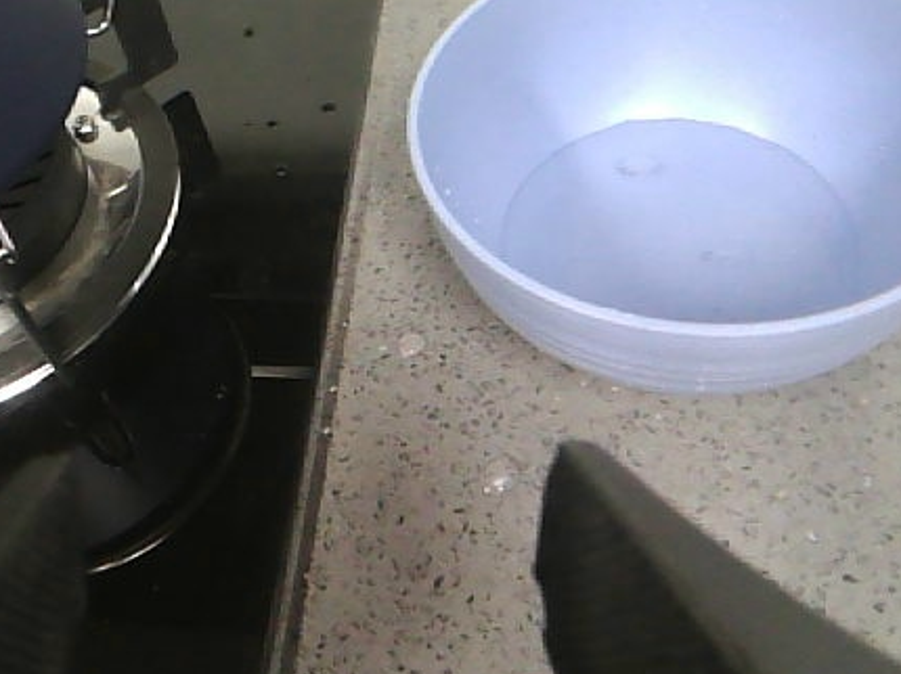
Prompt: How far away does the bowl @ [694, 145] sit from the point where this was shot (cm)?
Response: 34.4 cm

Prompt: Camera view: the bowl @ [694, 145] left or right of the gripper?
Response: right

